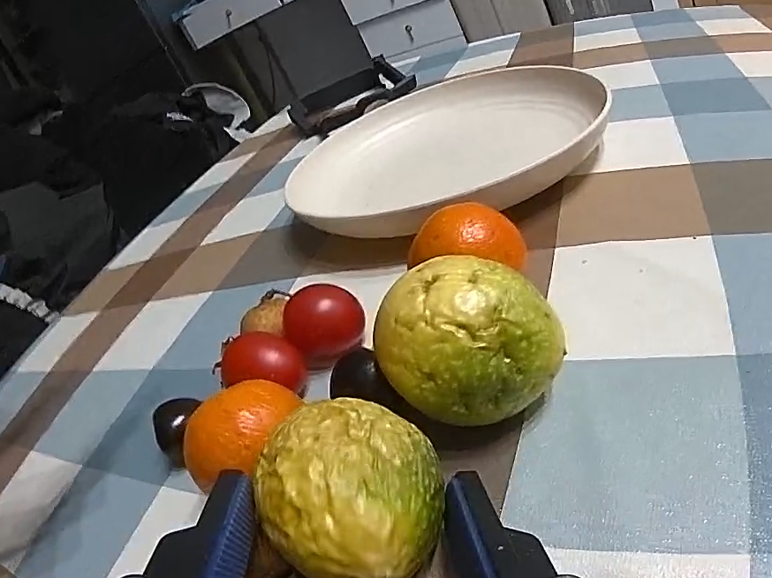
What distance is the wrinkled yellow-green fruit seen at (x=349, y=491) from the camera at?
10.2cm
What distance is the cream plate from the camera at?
30.2cm
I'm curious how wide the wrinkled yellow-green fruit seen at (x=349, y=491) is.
4.2cm
